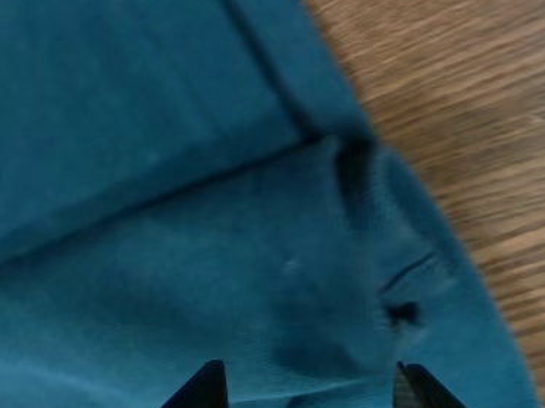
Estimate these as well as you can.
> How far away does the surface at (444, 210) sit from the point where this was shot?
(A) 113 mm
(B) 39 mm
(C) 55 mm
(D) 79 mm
A
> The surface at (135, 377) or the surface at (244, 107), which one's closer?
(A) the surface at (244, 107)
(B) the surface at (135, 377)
A
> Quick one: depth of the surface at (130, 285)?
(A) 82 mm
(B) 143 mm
B
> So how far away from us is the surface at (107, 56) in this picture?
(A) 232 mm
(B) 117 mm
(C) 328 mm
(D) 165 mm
B
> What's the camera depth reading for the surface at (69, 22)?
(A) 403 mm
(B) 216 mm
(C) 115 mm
C
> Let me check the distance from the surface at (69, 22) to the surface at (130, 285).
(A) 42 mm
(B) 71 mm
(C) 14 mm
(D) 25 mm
B
